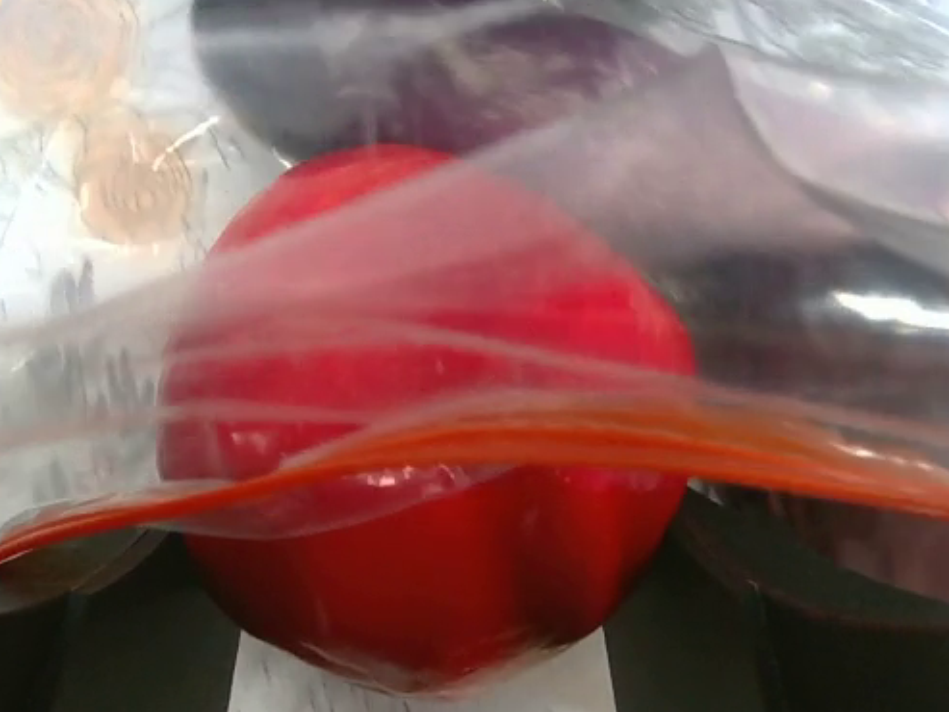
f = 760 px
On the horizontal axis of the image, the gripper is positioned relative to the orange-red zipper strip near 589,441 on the left.
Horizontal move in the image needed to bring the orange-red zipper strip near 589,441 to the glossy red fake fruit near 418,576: left.
